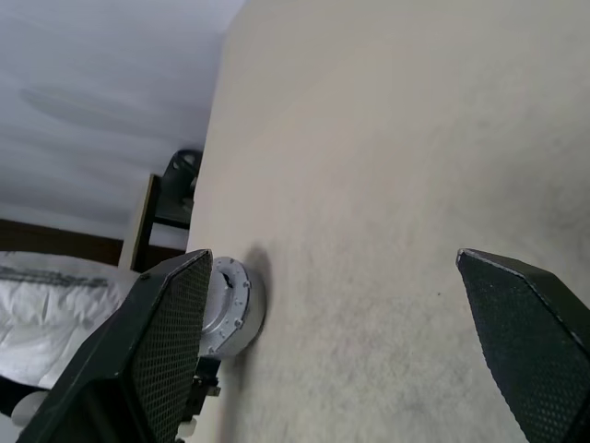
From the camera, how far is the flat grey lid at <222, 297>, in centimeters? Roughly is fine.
I'd estimate 30 cm.

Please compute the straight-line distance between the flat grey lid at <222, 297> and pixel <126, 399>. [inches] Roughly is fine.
Around 10 in, point to point.

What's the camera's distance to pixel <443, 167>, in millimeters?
Around 190 mm.

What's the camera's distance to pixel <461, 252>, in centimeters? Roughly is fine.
Close to 10 cm.

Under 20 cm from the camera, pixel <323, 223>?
nope

